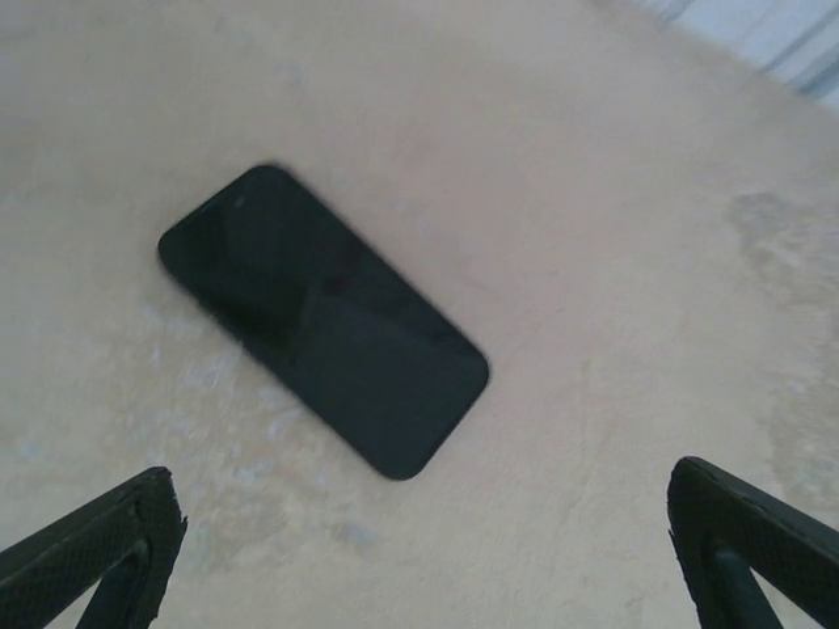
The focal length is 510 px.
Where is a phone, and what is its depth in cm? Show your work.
Position in the image: (295, 287)
Edges: (205, 202), (450, 430)
Apparent size = √((450 − 205)² + (430 − 202)²) = 335 px
Actual size ≈ 15.0 cm
Depth = focal length × actual size / apparent size = 510 × 15.0 / 335 = 22.8 cm
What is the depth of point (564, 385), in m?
0.261
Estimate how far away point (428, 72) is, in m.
0.301
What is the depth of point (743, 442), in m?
0.281
